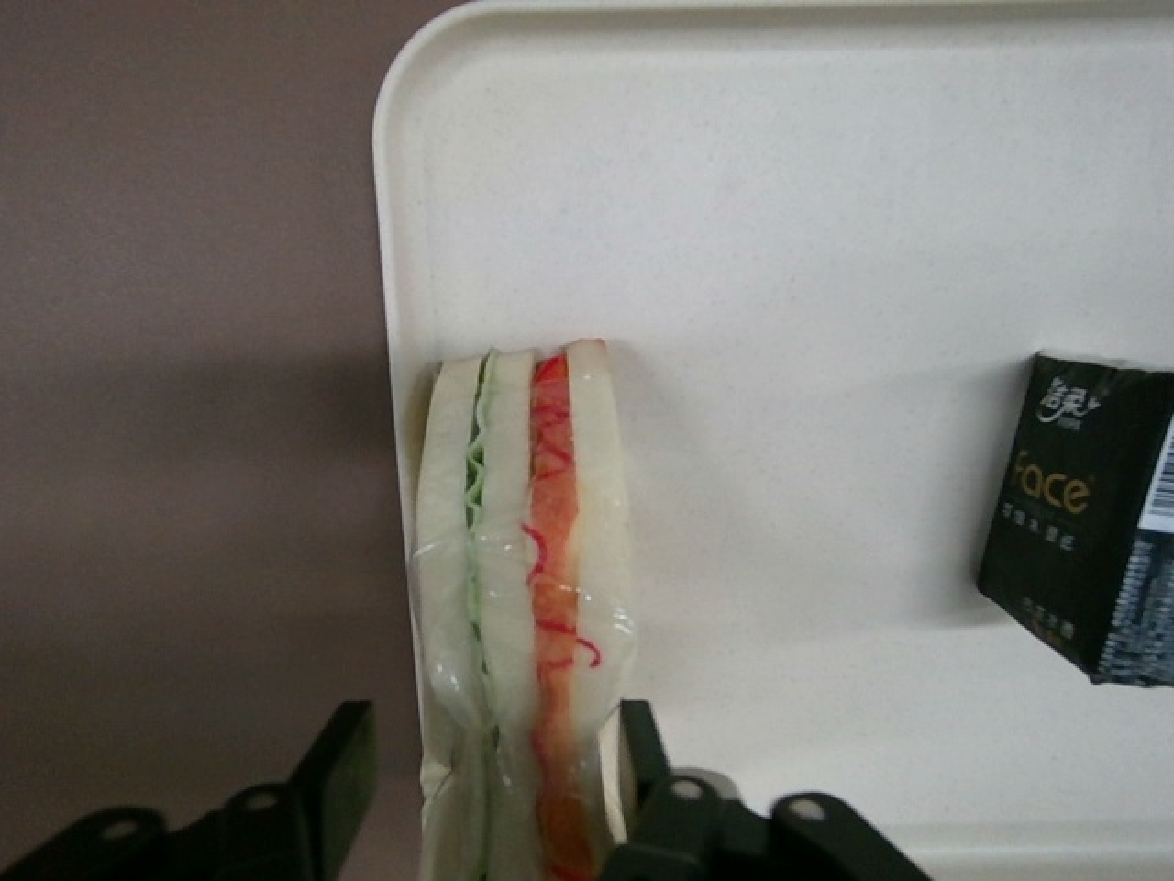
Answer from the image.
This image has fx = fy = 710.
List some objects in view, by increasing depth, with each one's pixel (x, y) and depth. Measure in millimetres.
1. wrapped sandwich: [525, 634]; 145 mm
2. black box: [1079, 551]; 171 mm
3. white tray: [822, 256]; 198 mm

